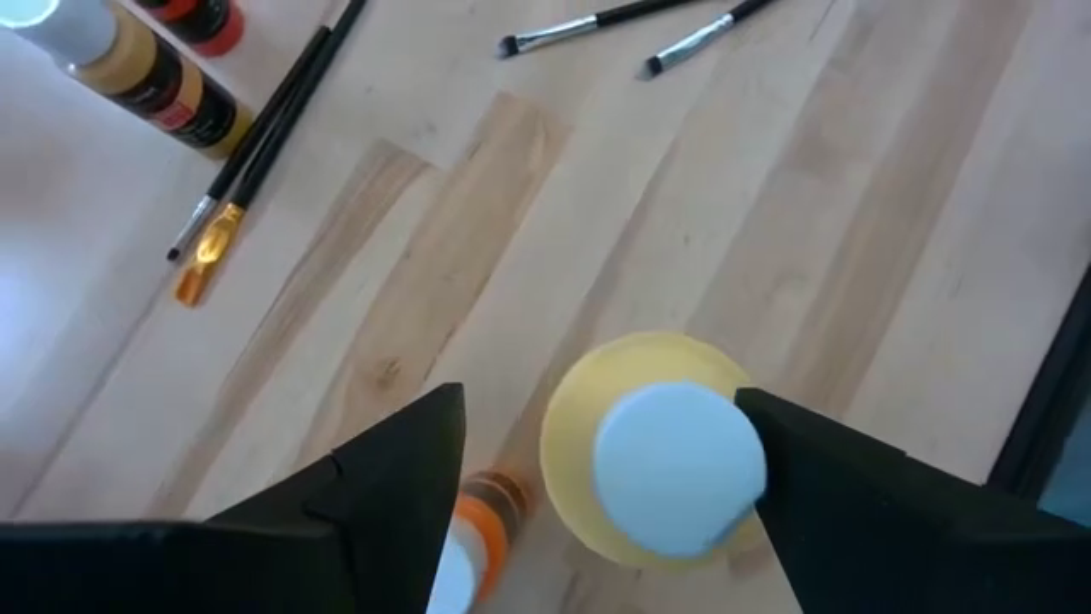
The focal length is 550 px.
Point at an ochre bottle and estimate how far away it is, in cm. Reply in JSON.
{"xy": [99, 41], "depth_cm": 20.5}
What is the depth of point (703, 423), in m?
0.09
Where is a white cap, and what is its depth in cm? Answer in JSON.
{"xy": [679, 454], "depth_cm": 9.1}
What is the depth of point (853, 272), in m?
0.27
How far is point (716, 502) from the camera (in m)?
0.09
